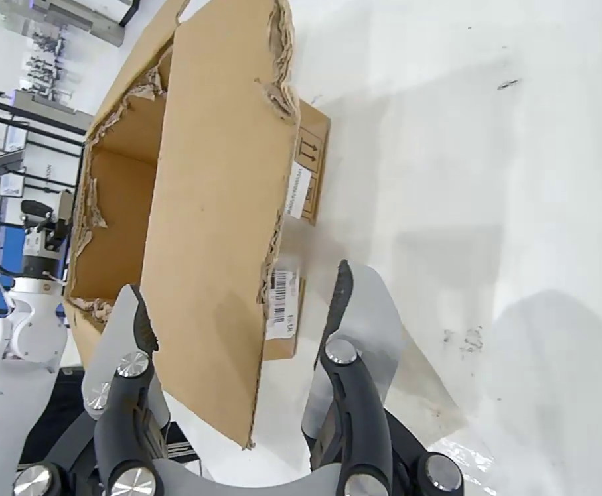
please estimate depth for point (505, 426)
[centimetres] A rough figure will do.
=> approximately 18 centimetres
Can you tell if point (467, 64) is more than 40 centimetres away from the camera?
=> no
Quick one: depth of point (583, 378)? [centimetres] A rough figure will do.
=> approximately 17 centimetres
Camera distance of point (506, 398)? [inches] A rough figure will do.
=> approximately 7 inches
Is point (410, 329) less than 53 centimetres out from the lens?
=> yes
